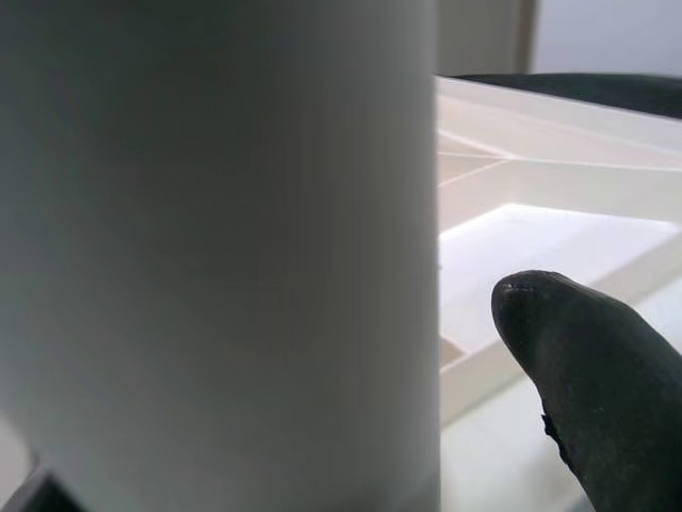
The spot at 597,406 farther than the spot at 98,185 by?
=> 1.0 in.
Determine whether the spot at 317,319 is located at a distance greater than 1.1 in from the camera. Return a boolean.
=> True
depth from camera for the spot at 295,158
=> 2.3 in.
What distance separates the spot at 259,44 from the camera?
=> 2.2 in.
